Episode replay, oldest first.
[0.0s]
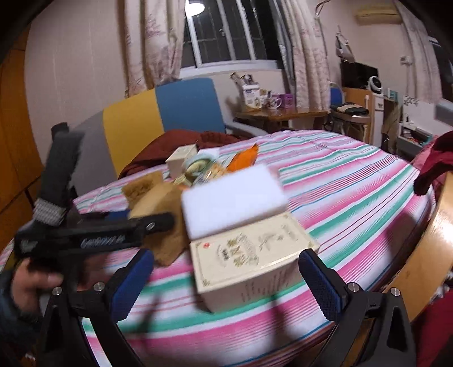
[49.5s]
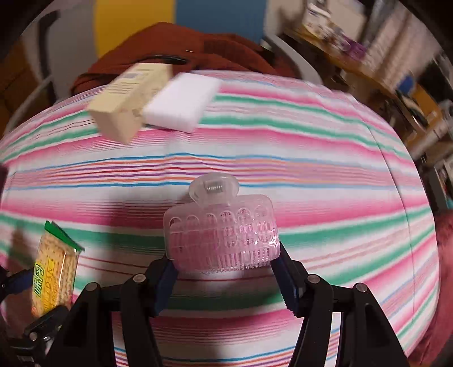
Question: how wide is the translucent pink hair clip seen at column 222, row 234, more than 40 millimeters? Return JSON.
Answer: {"estimate": true}

